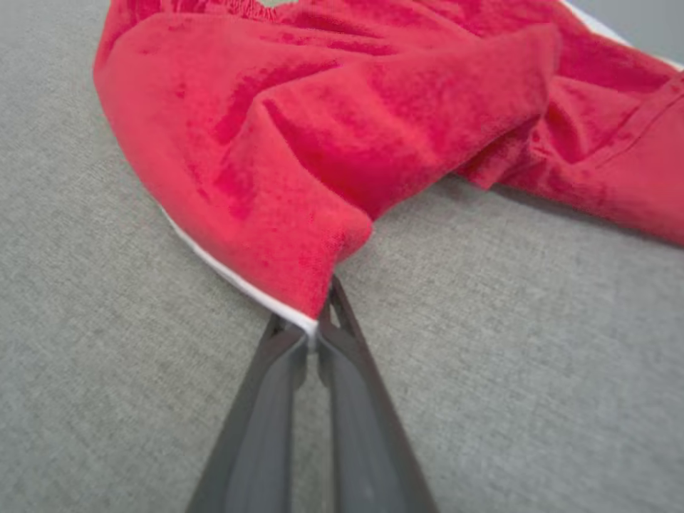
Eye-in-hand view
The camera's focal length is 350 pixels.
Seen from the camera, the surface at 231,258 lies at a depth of 0.10 m.
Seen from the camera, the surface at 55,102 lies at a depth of 0.18 m.
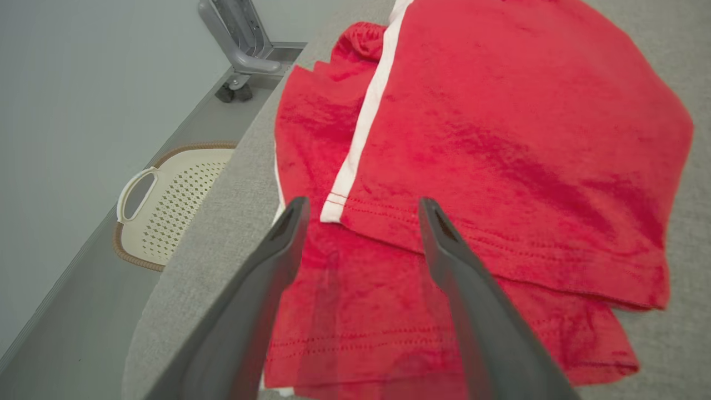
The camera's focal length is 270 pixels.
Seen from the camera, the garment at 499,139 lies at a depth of 0.13 m.
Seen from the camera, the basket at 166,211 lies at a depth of 0.55 m.
